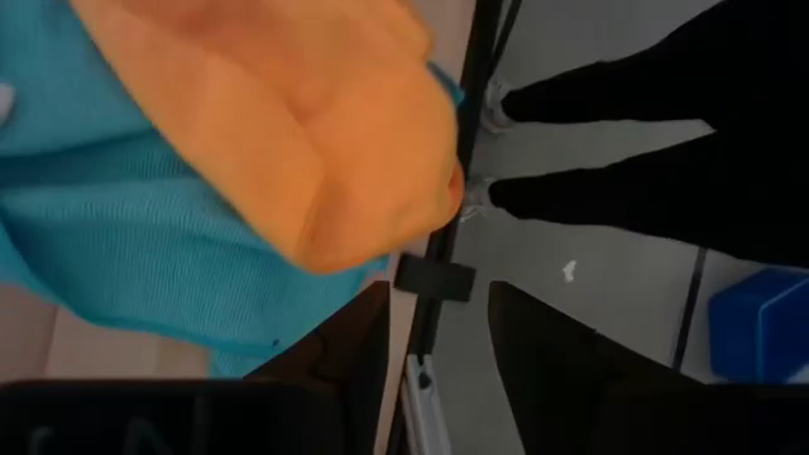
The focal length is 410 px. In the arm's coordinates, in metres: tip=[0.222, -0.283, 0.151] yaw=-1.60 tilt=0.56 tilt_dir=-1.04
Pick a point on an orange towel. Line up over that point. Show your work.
Orange towel: at (304, 127)
Going straight down, the gripper lands at: (330, 260)
Error right in the image: about -0.009 m
Error up in the image: about 0.065 m
Image right, in the arm's axes = (cos(yaw), sin(yaw)) = (cos(-1.60), sin(-1.60)) = (-0.029, -1.000)
Image up, in the arm's axes = (-sin(yaw), cos(yaw)) = (1.000, -0.029)
Move = error right * image right + error up * image up = -0.009 * (-0.029, -1.000) + 0.065 * (1.000, -0.029) = (0.065, 0.007) m
Target = tip + move = (0.222, -0.283) + (0.065, 0.007) = (0.287, -0.276) m
Length of the move = sqrt(0.065^2 + 0.007^2) = 0.065 m
Lined up before the move (within 0.02 m)? 0.065 >= 0.02, so no
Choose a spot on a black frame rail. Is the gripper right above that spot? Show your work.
Black frame rail: at (436, 272)
Going straight down, the gripper lands at: (330, 260)
Error right in the image: about 0.088 m
Error up in the image: about -0.018 m
Image right, in the arm's axes = (cos(yaw), sin(yaw)) = (cos(-1.60), sin(-1.60)) = (-0.029, -1.000)
Image up, in the arm's axes = (-sin(yaw), cos(yaw)) = (1.000, -0.029)
Move = error right * image right + error up * image up = 0.088 * (-0.029, -1.000) + (-0.018) * (1.000, -0.029) = (-0.021, -0.087) m
Target = tip + move = (0.222, -0.283) + (-0.021, -0.087) = (0.201, -0.370) m
Length of the move = sqrt((-0.021)^2 + (-0.087)^2) = 0.089 m
Lined up (within 0.02 m)? 0.089 >= 0.02, so no
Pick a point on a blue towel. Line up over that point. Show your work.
Blue towel: at (127, 253)
Going straight down, the gripper lands at: (330, 260)
Error right in the image: about -0.088 m
Error up in the image: about 0.003 m
Image right, in the arm's axes = (cos(yaw), sin(yaw)) = (cos(-1.60), sin(-1.60)) = (-0.029, -1.000)
Image up, in the arm's axes = (-sin(yaw), cos(yaw)) = (1.000, -0.029)
Move = error right * image right + error up * image up = -0.088 * (-0.029, -1.000) + 0.003 * (1.000, -0.029) = (0.006, 0.088) m
Target = tip + move = (0.222, -0.283) + (0.006, 0.088) = (0.228, -0.195) m
Length of the move = sqrt(0.006^2 + 0.088^2) = 0.088 m
Lined up before the move (within 0.02 m)? 0.088 >= 0.02, so no
